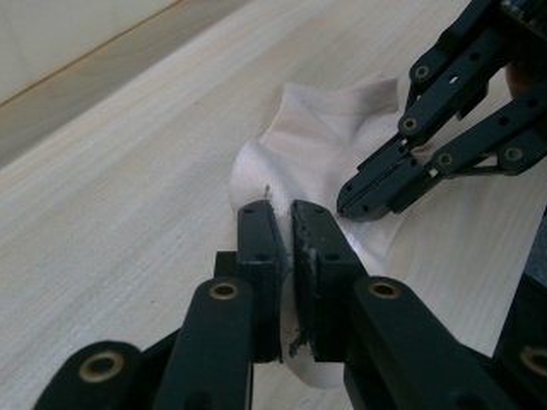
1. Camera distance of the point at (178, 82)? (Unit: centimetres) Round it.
21 centimetres
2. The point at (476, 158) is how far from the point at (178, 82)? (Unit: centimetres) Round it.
15 centimetres
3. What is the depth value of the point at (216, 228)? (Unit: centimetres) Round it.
17 centimetres
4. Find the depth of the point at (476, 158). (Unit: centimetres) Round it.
15 centimetres
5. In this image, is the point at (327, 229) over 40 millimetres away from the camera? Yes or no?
Yes
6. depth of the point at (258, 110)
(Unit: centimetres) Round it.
21 centimetres
